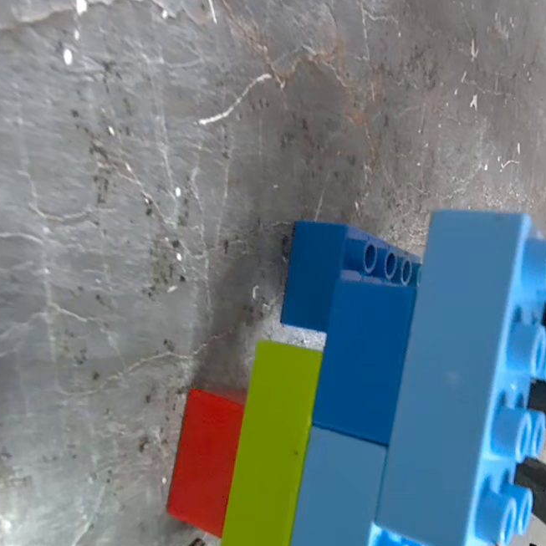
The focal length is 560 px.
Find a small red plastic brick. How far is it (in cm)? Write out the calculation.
Location: (211, 421)
Opposite edges: (193, 525), (216, 394)
Apparent size = sqrt((216 - 193)**2 + (525 - 394)**2) = 133 px
Real size ~ 3.3 cm
Distance from the camera = focal length * real size / apparent size = 560 * 3.3 / 133 = 13.9 cm
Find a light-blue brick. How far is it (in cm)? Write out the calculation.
Location: (468, 428)
Opposite edges: (403, 371), (527, 393)
Apparent size = sqrt((527 - 403)**2 + (393 - 371)**2) = 126 px
Real size ~ 2.6 cm
Distance from the camera = focal length * real size / apparent size = 560 * 2.6 / 126 = 11.6 cm
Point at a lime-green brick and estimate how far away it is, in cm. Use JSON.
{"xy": [278, 410], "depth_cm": 12.7}
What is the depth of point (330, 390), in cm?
12.1
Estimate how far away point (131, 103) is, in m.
0.121
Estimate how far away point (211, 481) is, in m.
0.144
